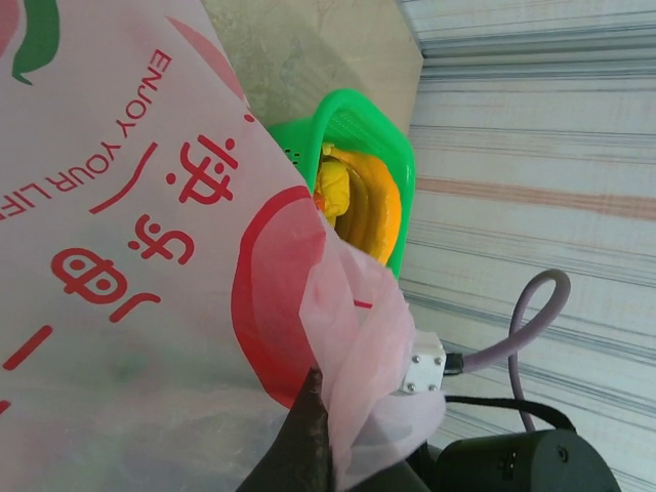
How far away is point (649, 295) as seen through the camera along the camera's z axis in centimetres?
61.1

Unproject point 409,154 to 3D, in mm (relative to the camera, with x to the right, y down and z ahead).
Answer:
(110, -115, 516)

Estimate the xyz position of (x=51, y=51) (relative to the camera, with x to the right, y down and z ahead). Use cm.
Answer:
(-13.0, -9.2, 18.9)

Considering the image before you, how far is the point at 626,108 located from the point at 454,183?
0.294m

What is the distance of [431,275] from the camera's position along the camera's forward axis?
2.523 ft

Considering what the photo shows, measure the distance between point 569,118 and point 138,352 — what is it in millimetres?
771

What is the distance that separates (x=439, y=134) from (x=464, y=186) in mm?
118

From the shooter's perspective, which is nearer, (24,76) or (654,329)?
(24,76)

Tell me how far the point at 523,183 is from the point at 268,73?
52.0 cm

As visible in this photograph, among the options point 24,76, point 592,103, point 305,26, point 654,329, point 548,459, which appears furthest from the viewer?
point 592,103

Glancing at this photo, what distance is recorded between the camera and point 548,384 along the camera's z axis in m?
0.658

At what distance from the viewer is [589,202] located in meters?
0.661

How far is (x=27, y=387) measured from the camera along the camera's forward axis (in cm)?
16.0

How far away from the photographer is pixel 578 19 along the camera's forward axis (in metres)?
0.630

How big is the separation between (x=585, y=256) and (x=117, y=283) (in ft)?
2.334

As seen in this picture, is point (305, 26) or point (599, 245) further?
point (599, 245)

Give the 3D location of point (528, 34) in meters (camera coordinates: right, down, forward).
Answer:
(0.356, -0.364, 0.688)

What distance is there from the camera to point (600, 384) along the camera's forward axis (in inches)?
24.62

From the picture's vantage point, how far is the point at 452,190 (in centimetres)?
76.8

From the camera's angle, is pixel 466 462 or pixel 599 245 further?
pixel 599 245

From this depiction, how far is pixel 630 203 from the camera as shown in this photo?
0.634m

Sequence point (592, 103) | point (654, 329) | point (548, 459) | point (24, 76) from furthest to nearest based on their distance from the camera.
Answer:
point (592, 103)
point (654, 329)
point (24, 76)
point (548, 459)

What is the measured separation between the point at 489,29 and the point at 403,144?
38.0cm
